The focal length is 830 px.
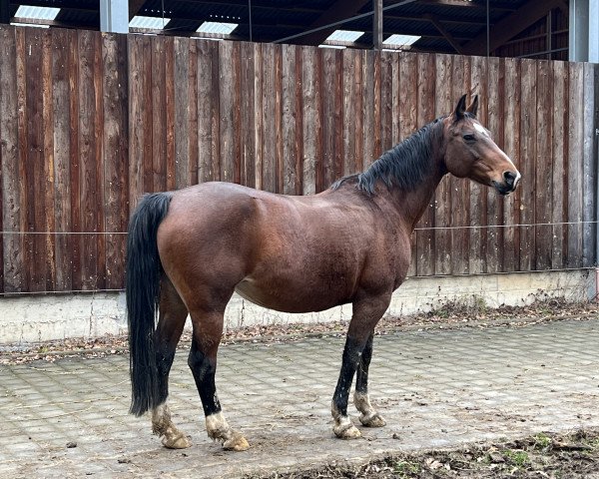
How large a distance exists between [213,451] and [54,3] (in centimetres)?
1131

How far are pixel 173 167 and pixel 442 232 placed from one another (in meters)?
3.45

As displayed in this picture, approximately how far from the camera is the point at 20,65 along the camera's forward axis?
26.3 ft

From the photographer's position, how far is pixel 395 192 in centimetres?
565

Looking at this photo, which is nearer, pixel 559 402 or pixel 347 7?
pixel 559 402

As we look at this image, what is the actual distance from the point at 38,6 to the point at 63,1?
1.71 feet

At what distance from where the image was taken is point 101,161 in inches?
331

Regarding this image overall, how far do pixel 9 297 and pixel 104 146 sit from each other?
176 centimetres

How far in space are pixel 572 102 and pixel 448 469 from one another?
299 inches

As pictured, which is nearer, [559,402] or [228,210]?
[228,210]

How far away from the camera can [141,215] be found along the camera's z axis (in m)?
4.88

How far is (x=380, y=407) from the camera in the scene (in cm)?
601

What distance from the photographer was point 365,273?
17.4 ft

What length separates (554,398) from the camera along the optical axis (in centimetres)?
626

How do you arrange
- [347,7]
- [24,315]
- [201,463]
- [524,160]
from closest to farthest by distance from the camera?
[201,463], [24,315], [524,160], [347,7]

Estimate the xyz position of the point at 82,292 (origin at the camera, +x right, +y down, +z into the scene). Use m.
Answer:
(-2.17, 0.53, 8.33)

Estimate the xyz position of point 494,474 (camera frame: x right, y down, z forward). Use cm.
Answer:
(105, 127, 449)

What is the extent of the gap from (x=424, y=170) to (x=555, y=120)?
5794mm

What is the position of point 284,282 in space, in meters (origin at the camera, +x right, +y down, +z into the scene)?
(-0.09, 0.26, 5.02)

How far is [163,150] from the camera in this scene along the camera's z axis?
870cm

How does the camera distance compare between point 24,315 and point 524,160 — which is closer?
point 24,315

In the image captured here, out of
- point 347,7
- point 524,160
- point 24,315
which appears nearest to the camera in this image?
point 24,315

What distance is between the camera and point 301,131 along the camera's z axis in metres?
9.38
